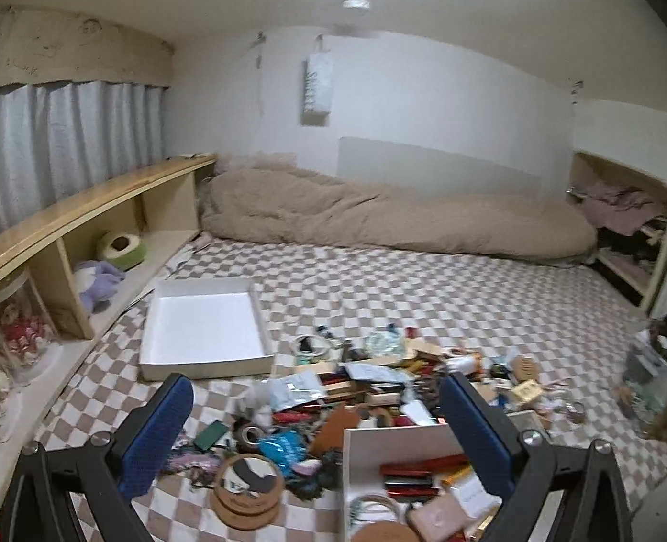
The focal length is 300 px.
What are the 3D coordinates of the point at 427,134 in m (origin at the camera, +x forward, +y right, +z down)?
(1.245, 0.459, -0.657)

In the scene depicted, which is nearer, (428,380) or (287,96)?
(428,380)

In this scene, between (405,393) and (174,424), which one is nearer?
(174,424)

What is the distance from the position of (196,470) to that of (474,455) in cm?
42.0

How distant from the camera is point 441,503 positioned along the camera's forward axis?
0.286 meters

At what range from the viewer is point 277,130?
122.9 cm

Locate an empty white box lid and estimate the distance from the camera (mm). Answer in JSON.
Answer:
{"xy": [202, 323], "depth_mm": 647}

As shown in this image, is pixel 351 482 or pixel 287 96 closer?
pixel 351 482

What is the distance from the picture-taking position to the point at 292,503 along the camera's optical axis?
0.310 metres

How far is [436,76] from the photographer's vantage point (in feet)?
3.666

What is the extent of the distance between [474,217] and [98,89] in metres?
1.662

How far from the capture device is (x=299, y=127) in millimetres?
1229

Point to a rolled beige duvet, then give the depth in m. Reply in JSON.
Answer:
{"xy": [388, 216], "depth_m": 1.142}

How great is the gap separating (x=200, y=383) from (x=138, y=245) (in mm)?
545

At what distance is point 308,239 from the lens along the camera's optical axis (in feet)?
3.666

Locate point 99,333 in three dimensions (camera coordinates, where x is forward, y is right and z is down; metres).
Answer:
(0.501, -0.533, 0.135)

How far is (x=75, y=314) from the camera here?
17.44 inches

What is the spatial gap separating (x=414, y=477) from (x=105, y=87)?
1.558m

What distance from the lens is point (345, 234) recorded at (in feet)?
3.700

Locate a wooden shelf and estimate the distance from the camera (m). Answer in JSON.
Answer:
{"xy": [76, 213], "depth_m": 0.420}
